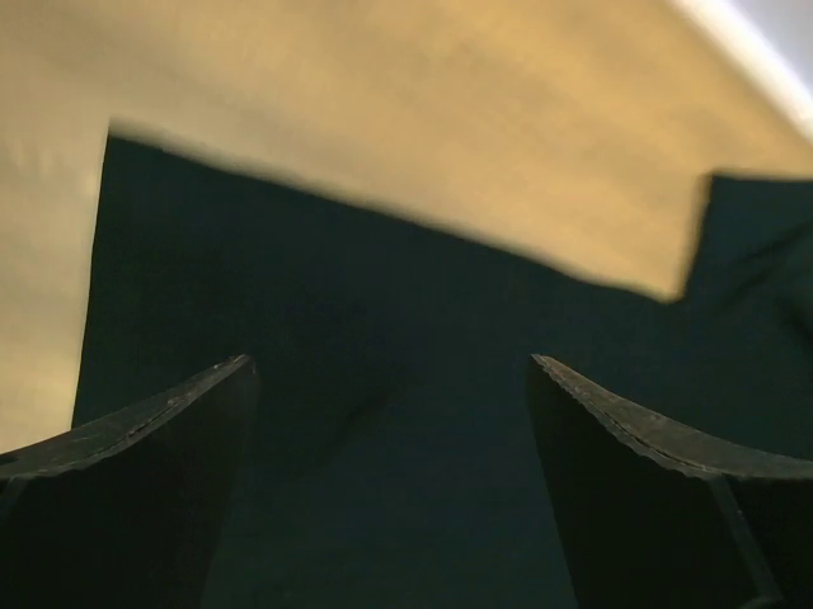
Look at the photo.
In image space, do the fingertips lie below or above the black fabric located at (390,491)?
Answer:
above
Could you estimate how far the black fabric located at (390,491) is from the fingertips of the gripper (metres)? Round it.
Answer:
0.19 m
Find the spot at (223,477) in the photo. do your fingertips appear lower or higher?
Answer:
higher
